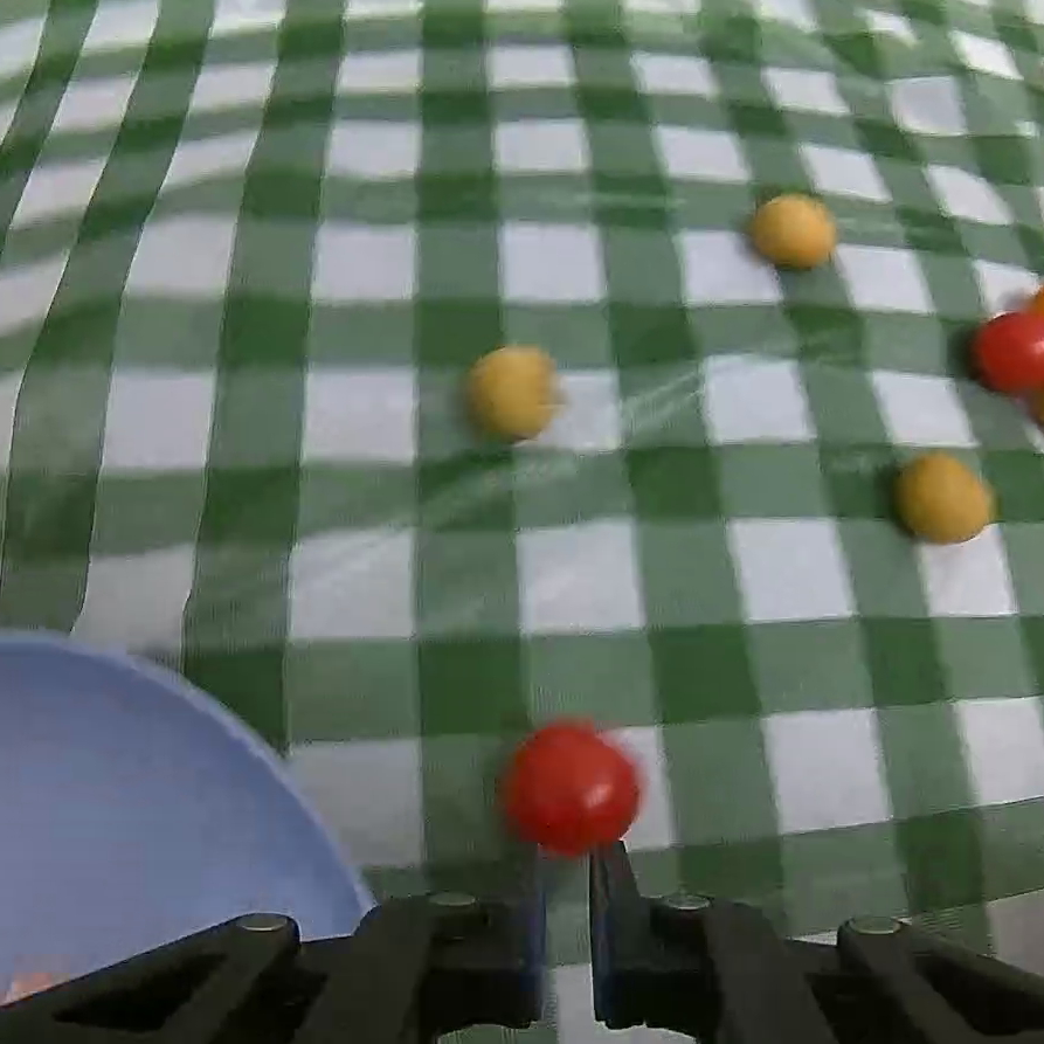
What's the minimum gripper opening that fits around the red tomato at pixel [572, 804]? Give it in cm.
3.1 centimetres
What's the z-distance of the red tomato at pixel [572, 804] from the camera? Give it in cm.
18.7 centimetres
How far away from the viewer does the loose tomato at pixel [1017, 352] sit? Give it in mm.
260 millimetres
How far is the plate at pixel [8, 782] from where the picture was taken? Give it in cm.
18.0 centimetres
